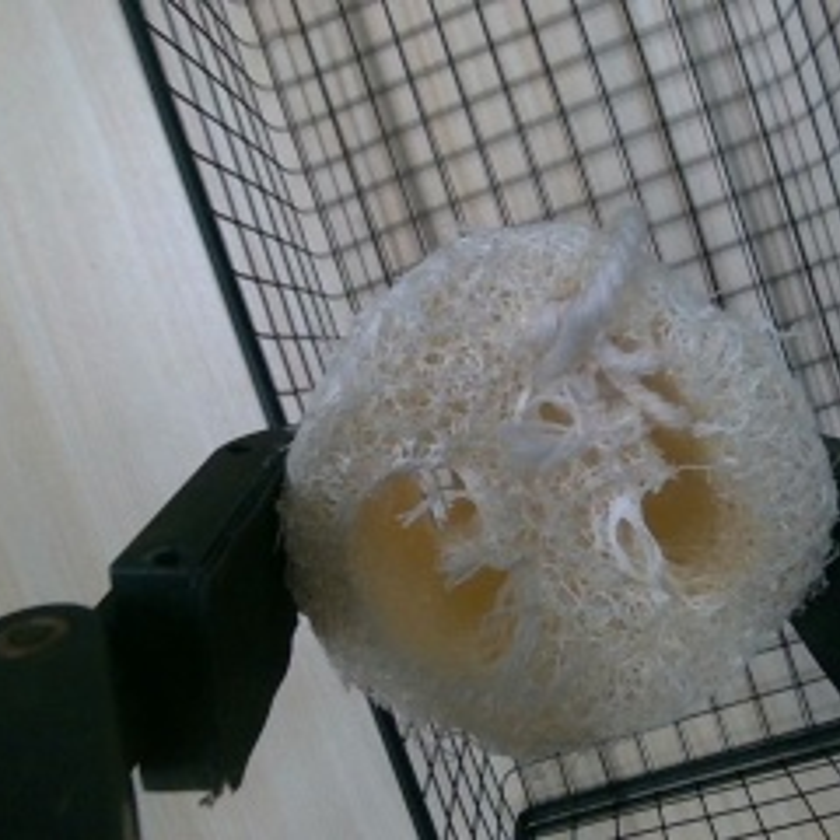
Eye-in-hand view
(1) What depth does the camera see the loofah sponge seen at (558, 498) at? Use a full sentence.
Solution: From the lens, the loofah sponge seen at (558, 498) is about 6.9 cm away.
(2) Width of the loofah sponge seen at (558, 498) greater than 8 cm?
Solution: No.
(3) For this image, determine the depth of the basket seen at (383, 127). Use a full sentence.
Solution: Relative to the camera, the basket seen at (383, 127) sits at a depth of 22.5 cm.
